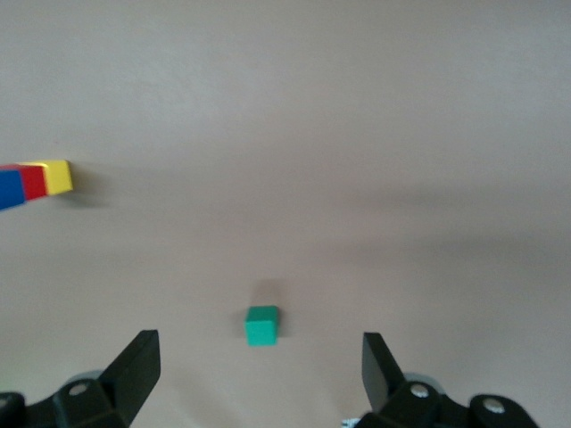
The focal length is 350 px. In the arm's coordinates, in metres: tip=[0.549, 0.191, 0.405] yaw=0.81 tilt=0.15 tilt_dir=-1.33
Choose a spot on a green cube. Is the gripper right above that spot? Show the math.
Green cube: pixel (260, 325)
Spot straight below the gripper: (298, 191)
Error right in the picture ≈ -0.064 m
Error up in the picture ≈ -0.225 m
Picture right, in the arm's axes = (cos(yaw), sin(yaw)) = (cos(0.81), sin(0.81)) = (0.689, 0.724)
Picture up, in the arm's axes = (-sin(yaw), cos(yaw)) = (-0.724, 0.689)
Move = error right × picture right + error up × picture up = -0.064 × (0.689, 0.724) + (-0.225) × (-0.724, 0.689) = (0.119, -0.201) m
Goal = tip + move = (0.549, 0.191) + (0.119, -0.201) = (0.668, -0.010) m
Length of the move = √(0.119² + (-0.201)²) = 0.234 m
Lined up (within 0.02 m)? 0.234 ≥ 0.02, so no
